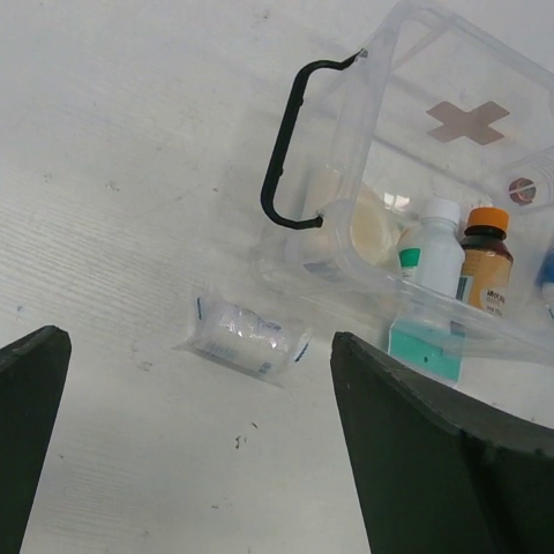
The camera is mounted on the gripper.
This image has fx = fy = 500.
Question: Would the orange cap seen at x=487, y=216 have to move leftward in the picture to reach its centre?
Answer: yes

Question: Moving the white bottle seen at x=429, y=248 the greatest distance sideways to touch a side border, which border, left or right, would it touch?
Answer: left

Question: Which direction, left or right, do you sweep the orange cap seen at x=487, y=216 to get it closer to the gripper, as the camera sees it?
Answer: left

